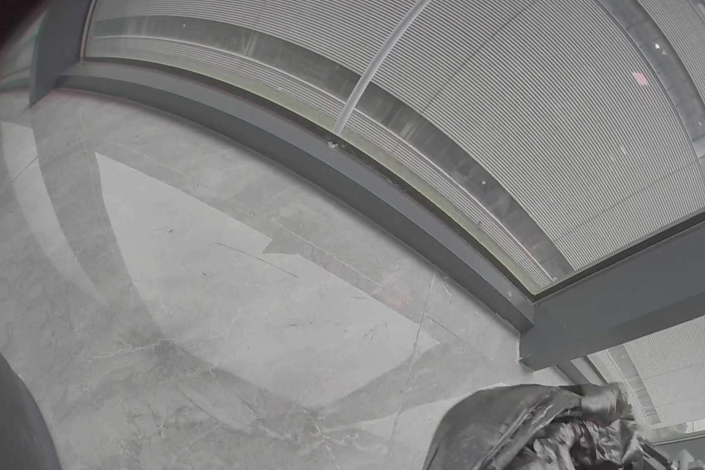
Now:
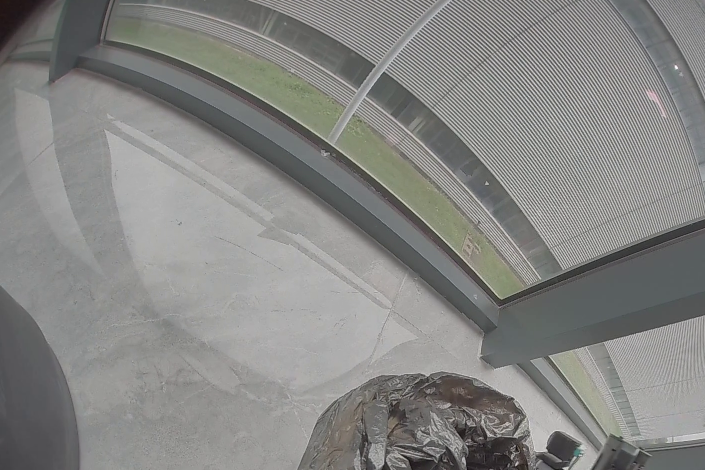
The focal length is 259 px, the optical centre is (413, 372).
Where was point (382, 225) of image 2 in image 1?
[405, 220]
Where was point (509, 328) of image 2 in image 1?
[545, 327]
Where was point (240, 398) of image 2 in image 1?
[259, 437]
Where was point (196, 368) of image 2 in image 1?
[200, 405]
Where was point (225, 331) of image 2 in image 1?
[232, 355]
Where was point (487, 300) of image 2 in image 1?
[520, 297]
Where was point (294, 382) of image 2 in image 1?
[323, 411]
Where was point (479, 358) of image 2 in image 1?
[518, 361]
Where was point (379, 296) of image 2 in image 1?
[409, 300]
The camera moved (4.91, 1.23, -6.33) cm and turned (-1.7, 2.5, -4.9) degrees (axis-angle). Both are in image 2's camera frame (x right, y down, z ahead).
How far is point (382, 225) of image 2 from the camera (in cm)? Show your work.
Match in image 1: (405, 220)
Lens distortion: too large to triangulate
Estimated depth ≈ 44.2 cm
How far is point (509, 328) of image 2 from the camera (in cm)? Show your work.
Match in image 1: (545, 327)
Lens distortion: too large to triangulate
Estimated depth ≈ 59.1 cm
